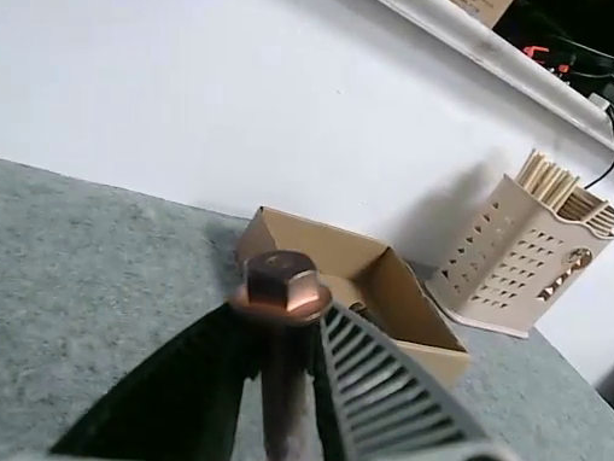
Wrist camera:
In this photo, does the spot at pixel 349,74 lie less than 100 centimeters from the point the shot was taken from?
yes
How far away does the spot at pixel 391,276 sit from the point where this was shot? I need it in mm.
531 millimeters
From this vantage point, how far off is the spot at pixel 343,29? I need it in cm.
46.5 centimeters
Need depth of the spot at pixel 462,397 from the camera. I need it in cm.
47.6 centimeters
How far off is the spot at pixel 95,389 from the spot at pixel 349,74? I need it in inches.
13.3 inches
